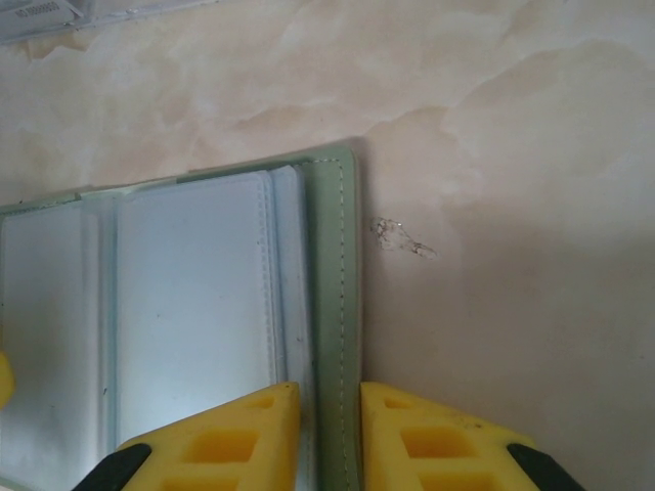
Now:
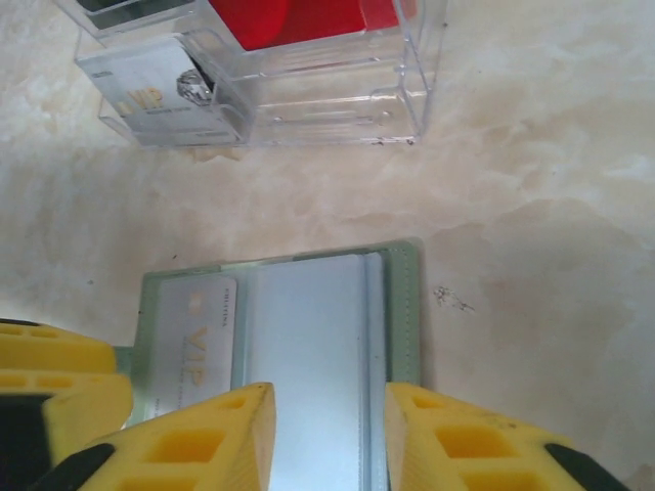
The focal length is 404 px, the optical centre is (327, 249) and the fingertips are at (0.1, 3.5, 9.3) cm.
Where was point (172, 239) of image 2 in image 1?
[15, 179]
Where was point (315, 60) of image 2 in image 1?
out of view
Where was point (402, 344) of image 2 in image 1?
[335, 315]
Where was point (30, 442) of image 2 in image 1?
out of view
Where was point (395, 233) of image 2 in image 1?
[309, 137]
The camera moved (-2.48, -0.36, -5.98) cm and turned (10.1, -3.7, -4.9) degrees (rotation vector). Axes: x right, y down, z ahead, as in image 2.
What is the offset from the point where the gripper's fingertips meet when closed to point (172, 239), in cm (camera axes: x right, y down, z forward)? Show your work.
In image 1: (15, 179)
Lens distortion: small
With the camera's turn undone = (15, 179) rotated by (-10.1, 3.7, 4.9) degrees = (64, 229)
Disparity in x = 64 - 172 = -108 px
Pixels from centre = 64 - 327 = -263 px
Depth = (focal length * move right - pixels from centre * move ahead) / disparity = (404 * (-2.48) - (-263) * (-5.98)) / (-108) = (-1001.92 - 1572.74) / (-108) = -2574.66 / (-108) = 23.8 cm
Right of the camera = (x - centre x) * depth / focal length = (172 - 327) * 23.8 / 404 = -9.1 cm
Down from the camera = (y - centre y) * depth / focal length = (239 - 249) * 23.8 / 404 = -0.6 cm
From the fingertips = (right, down, depth) - fingertips = (-9.1, -0.6, 23.8) - (0.1, 3.5, 9.3) = (-9.2, -4.1, 14.5) cm
Would closing now pinch that exact spot? no
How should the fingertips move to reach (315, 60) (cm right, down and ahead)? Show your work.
In image 1: out of view, so can't triangulate
Depth by eye: about 19.0 cm
Right of the camera = (x - centre x) * depth / focal length = (315 - 327) * 19.0 / 404 = -0.6 cm
Down from the camera = (y - centre y) * depth / focal length = (60 - 249) * 19.0 / 404 = -8.9 cm
From the fingertips = (right, down, depth) - fingertips = (-0.6, -8.9, 19.0) - (0.1, 3.5, 9.3) = (-0.7, -12.4, 9.7) cm
Would closing now pinch that exact spot? no
